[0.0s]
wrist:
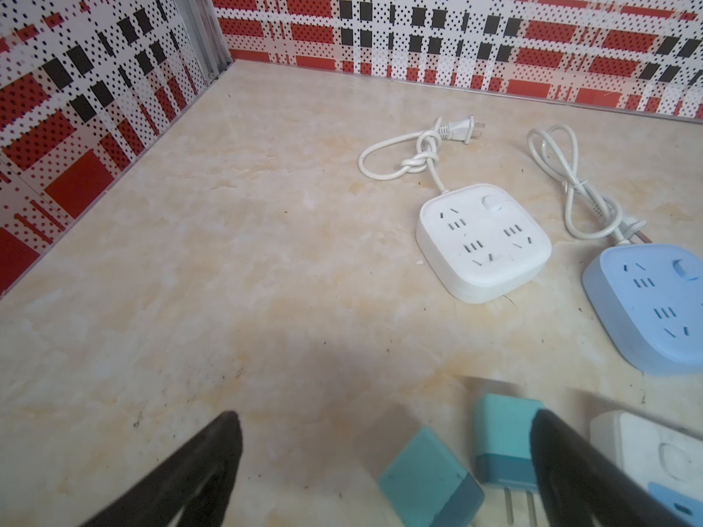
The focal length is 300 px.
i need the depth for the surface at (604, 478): approx. 6.0 cm
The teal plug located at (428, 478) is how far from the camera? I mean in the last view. approx. 15.8 cm
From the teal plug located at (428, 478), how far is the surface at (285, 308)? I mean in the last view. approx. 15.1 cm
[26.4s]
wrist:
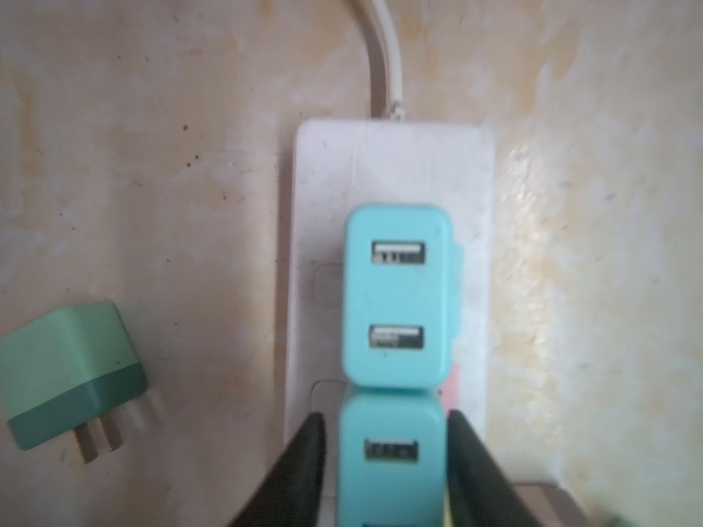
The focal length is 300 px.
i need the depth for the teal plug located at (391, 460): approx. 6.8 cm
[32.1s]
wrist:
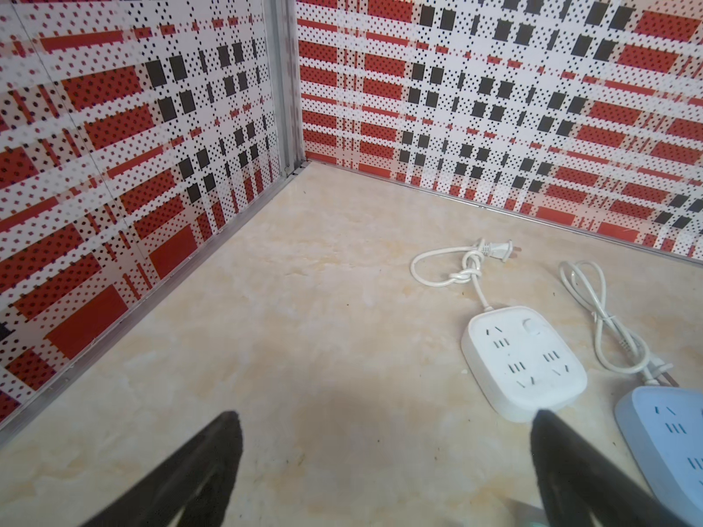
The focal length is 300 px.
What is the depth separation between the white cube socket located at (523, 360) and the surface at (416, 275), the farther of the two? approx. 11.1 cm
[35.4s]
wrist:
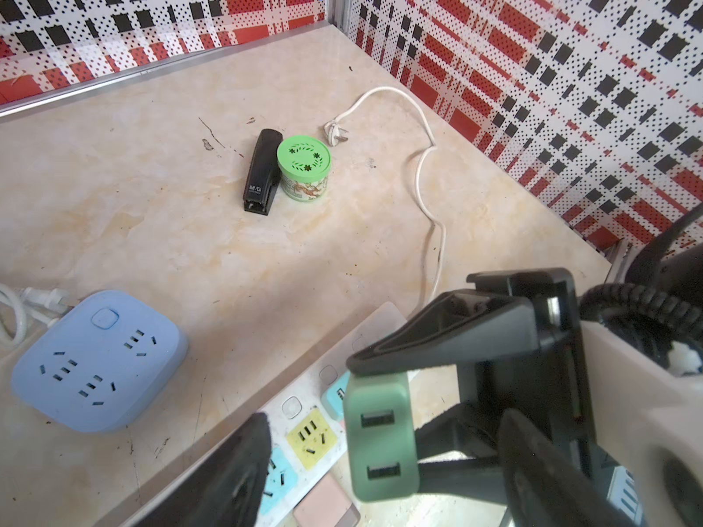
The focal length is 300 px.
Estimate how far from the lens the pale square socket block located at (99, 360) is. approx. 28.3 cm
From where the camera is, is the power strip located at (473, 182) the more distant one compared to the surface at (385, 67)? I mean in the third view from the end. no
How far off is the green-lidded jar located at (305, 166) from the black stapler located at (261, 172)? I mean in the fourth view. approx. 5.4 cm
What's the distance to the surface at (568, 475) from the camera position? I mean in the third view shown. approx. 6.9 cm
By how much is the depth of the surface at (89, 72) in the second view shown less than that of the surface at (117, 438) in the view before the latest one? 8.8 cm
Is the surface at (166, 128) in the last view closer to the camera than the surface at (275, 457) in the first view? no
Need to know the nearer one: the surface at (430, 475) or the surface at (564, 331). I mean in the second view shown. the surface at (430, 475)
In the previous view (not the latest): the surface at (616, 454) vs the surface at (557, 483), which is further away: the surface at (616, 454)
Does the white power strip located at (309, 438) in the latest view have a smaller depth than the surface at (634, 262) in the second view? no
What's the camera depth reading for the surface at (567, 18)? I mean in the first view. approx. 38.8 cm
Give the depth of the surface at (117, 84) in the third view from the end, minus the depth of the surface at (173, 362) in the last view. -14.1 cm
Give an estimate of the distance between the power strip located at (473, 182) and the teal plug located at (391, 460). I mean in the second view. approx. 8.9 cm
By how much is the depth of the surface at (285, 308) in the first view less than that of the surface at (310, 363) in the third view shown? 4.6 cm
